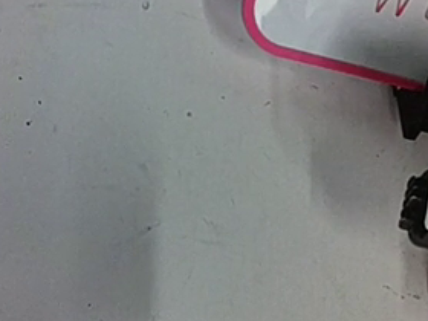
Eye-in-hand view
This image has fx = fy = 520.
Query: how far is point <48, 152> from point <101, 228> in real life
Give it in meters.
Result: approx. 0.042 meters
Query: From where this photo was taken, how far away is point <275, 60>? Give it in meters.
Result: approx. 0.286 meters
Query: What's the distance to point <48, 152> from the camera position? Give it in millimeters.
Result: approx. 228 millimeters
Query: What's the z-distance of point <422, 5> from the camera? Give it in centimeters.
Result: approx. 25.7 centimeters
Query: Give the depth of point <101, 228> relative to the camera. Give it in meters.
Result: approx. 0.227 meters
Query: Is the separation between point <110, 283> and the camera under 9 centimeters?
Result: nope
